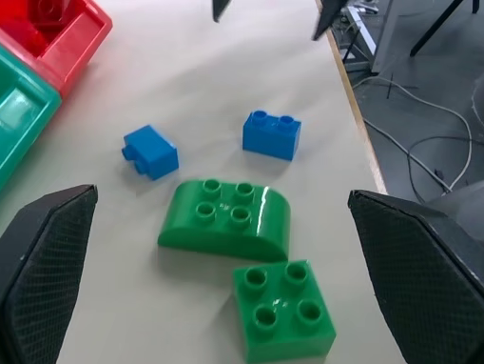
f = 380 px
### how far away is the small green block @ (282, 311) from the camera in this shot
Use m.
0.144 metres

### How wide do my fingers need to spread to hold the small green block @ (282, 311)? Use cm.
3.3 centimetres

